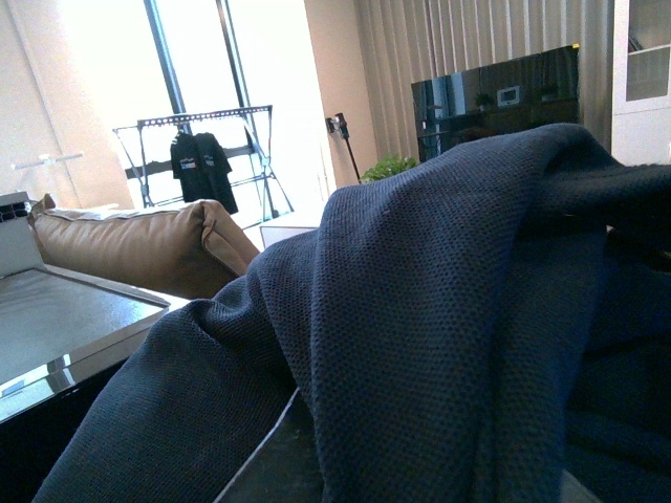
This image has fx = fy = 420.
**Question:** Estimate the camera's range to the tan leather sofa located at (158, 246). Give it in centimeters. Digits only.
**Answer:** 69

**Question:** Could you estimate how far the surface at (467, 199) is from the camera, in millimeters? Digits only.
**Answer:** 72

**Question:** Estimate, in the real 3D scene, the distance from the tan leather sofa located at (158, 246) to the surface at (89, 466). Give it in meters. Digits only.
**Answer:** 0.64

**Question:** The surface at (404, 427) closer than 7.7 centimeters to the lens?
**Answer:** Yes.

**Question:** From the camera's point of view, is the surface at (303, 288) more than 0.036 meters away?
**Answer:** Yes.

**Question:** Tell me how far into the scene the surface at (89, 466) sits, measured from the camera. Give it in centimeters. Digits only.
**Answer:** 9

